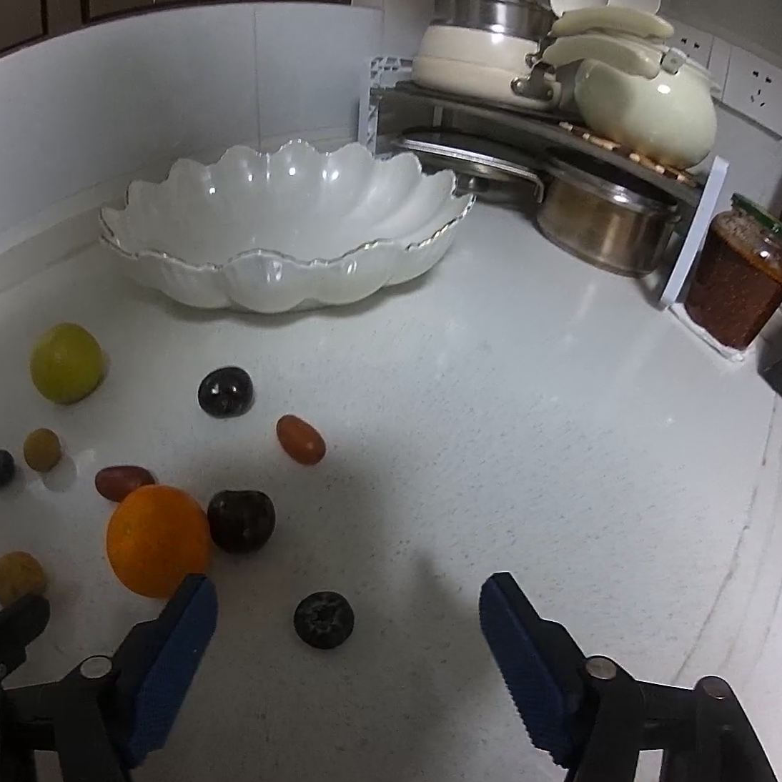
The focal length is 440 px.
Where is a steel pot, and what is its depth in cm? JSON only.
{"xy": [601, 215], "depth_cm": 32.2}
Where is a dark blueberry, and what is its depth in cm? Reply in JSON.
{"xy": [324, 615], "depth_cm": 15.4}
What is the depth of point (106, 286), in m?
0.316
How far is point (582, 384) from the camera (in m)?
0.254
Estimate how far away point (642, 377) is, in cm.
26.5
